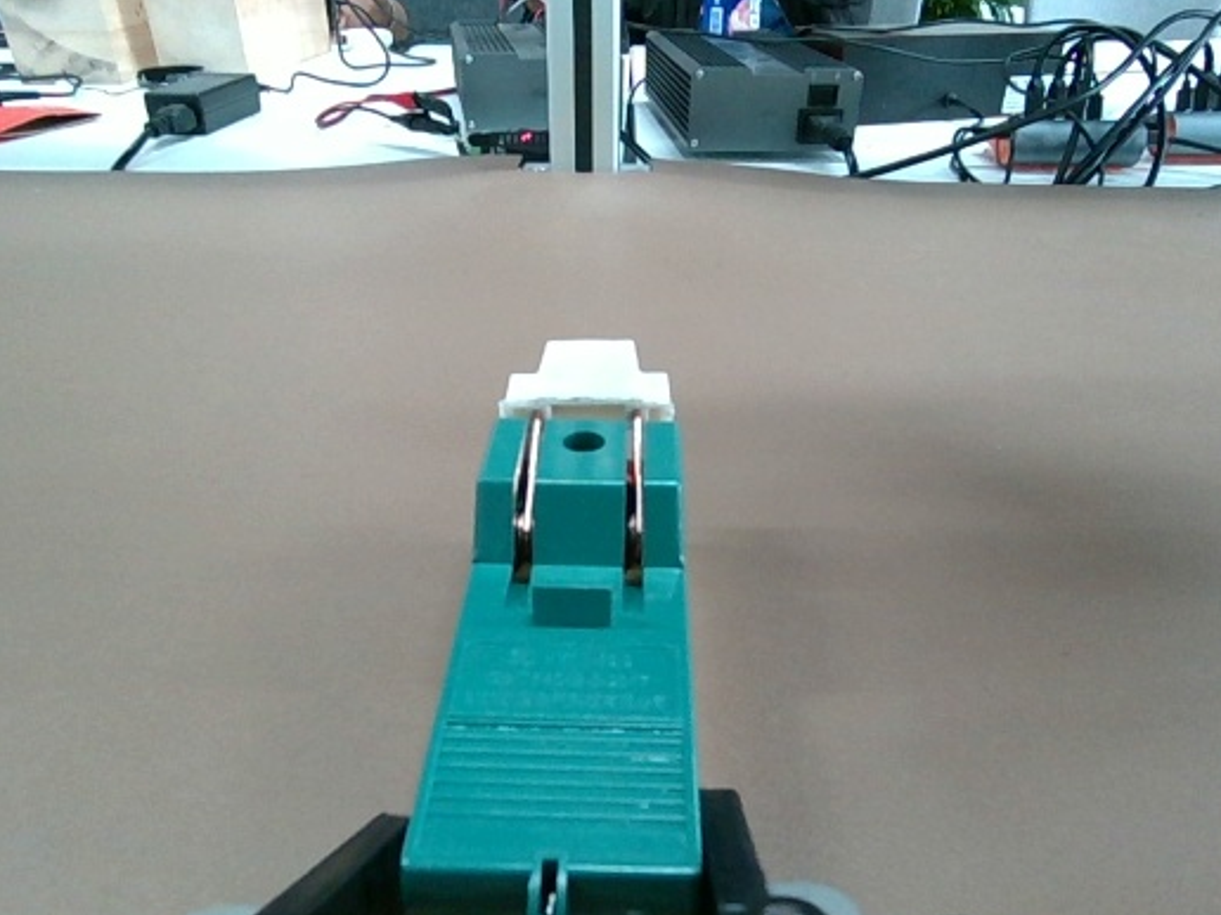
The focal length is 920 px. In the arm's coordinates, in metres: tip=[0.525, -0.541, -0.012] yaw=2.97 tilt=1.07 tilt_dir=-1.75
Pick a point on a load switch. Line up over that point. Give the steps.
Load switch: pixel (569, 712)
Going straight down, the gripper lands at: (553, 843)
Gap right in the image ≈ 0.004 m
Gap up in the image ≈ 0.001 m
Image right, in the arm's axes = (cos(yaw), sin(yaw)) = (cos(2.97), sin(2.97)) = (-0.985, 0.171)
Image up, in the arm's axes = (-sin(yaw), cos(yaw)) = (-0.171, -0.985)
Move = gap right · image right + gap up · image up = 0.004 · (-0.985, 0.171) + 0.001 · (-0.171, -0.985) = (-0.004, 0.000) m
Target = tip + move = (0.525, -0.541) + (-0.004, 0.000) = (0.521, -0.541) m
Length of the move = √((-0.004)² + 0.000²) = 0.004 m
Lined up to begin with (within 0.02 m)? 0.004 < 0.02, so yes
